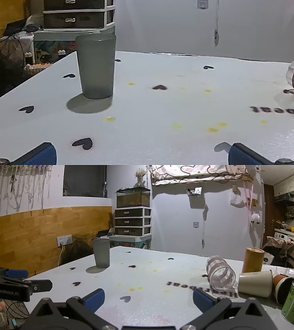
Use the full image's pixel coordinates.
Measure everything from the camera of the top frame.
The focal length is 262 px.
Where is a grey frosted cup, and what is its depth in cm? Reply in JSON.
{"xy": [96, 66], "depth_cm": 45.5}
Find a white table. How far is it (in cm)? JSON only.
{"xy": [163, 164], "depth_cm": 30.6}
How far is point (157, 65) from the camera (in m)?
0.687
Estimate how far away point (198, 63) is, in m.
0.707
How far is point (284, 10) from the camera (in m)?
1.203
